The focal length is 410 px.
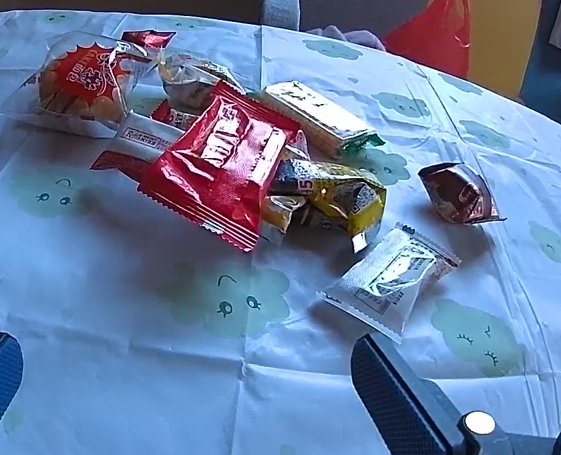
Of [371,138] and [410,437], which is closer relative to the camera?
[410,437]

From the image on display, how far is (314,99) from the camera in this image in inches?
13.14

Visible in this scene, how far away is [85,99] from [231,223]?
14.4cm

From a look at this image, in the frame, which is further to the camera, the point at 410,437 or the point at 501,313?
the point at 501,313

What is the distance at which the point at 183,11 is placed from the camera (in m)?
1.260

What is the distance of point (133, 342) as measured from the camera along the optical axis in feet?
0.567

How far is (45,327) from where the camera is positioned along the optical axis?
0.164 metres

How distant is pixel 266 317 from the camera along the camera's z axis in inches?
7.89

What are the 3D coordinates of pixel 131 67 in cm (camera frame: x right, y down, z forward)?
(-11.1, -12.6, 28.5)

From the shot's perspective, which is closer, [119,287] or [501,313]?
[119,287]

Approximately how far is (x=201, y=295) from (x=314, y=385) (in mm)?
71

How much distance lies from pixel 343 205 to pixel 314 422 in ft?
0.412

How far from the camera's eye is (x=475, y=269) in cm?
26.0

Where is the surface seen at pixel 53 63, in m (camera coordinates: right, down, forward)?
(-0.158, -0.119, 0.243)

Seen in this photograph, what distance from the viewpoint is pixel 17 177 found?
0.732ft

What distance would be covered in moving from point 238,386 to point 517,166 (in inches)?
14.31

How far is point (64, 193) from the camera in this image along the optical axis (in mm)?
225
